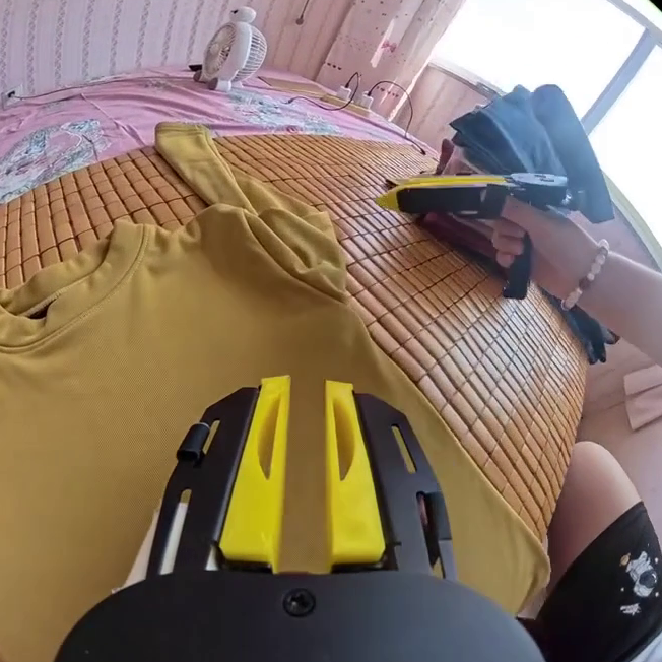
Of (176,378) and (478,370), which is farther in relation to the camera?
(478,370)

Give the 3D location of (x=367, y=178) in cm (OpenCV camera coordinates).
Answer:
(7.4, -30.6, 53.5)

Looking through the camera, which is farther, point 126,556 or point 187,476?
point 126,556

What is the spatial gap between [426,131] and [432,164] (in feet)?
2.646

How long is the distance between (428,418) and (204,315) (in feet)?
0.726

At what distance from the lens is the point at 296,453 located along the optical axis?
19.2 cm

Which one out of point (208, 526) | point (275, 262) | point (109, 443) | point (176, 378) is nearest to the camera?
point (208, 526)

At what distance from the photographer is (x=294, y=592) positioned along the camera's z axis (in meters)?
0.040

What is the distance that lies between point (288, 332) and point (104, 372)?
0.158 meters

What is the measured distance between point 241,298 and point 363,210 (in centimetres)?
28.5

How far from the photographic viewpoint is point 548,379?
0.397 m

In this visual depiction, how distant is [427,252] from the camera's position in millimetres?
444

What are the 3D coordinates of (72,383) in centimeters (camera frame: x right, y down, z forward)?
(-19.6, 3.2, 15.9)

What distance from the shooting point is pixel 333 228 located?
0.375 metres

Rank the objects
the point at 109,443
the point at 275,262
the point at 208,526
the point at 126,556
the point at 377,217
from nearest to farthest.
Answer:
the point at 208,526, the point at 126,556, the point at 109,443, the point at 275,262, the point at 377,217

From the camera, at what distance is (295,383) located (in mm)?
224

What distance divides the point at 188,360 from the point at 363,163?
571 mm

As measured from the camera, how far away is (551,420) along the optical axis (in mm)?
345

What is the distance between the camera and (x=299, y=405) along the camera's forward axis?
214mm

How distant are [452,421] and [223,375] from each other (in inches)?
8.75

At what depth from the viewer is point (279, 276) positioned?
27.0 centimetres

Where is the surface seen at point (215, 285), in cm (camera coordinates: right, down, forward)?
(-10.6, -4.4, 25.3)

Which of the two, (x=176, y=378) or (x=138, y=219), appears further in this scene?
(x=138, y=219)
